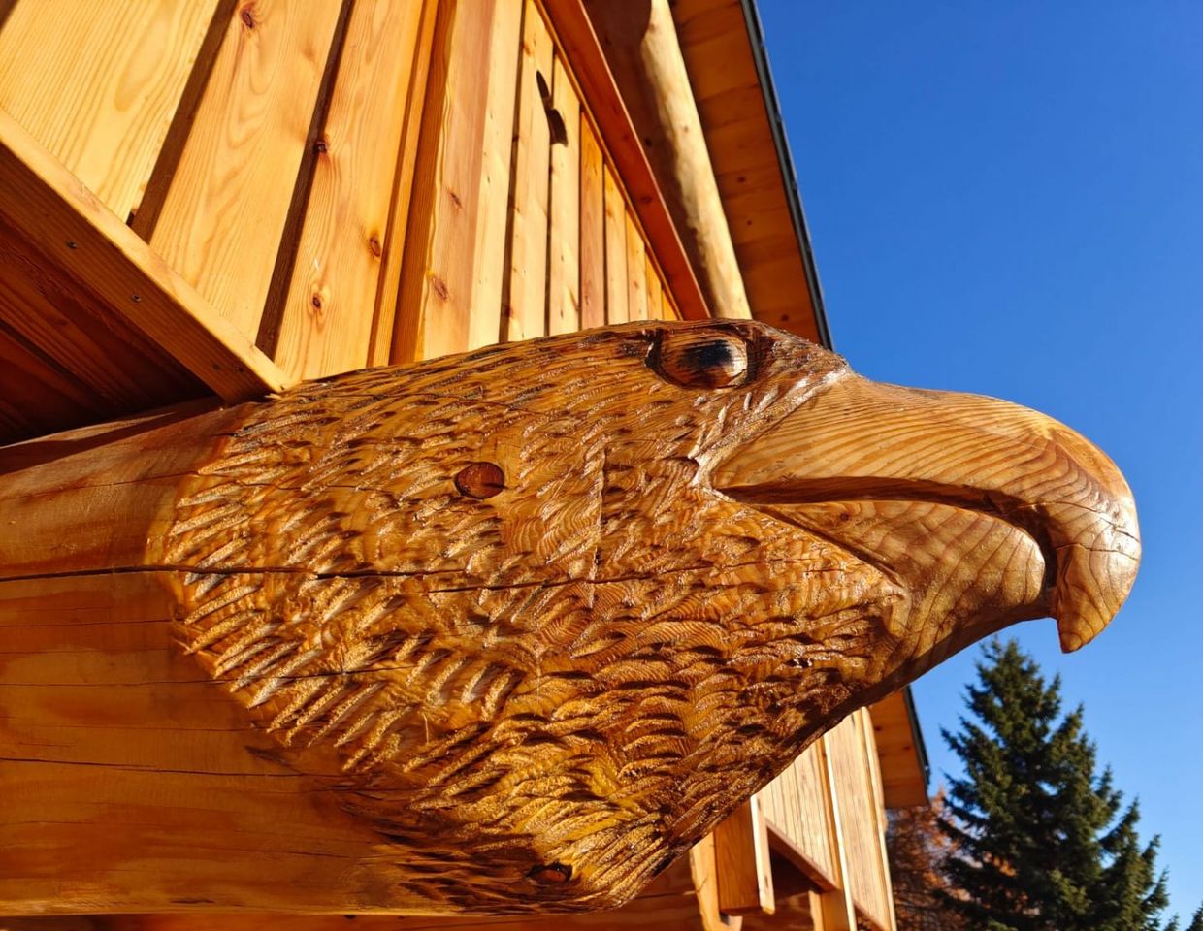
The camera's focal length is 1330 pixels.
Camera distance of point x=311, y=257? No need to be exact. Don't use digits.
one hundred twenty-five centimetres

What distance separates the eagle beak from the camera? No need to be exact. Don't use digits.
ninety-five centimetres

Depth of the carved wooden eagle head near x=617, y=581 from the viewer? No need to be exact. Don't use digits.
ninety-four centimetres

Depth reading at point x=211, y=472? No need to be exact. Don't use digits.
ninety-nine centimetres

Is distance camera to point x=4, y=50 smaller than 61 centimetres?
no

